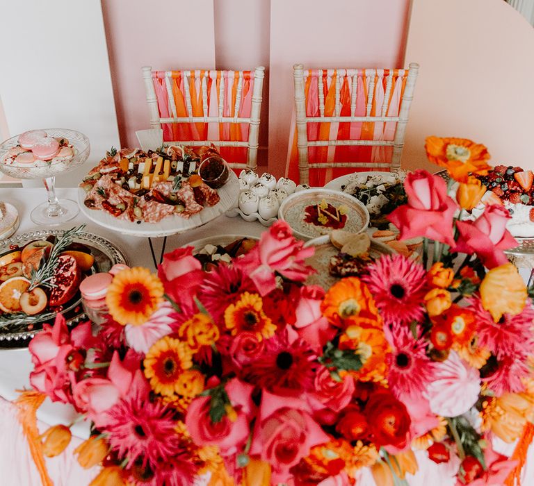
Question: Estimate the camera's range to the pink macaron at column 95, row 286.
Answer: 116 cm

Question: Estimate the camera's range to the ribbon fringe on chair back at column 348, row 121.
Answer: 199 cm

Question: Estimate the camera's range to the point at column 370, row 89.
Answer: 194 cm

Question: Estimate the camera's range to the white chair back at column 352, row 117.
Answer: 198 cm

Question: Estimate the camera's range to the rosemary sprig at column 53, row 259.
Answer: 129 cm

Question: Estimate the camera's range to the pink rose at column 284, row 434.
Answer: 87 cm

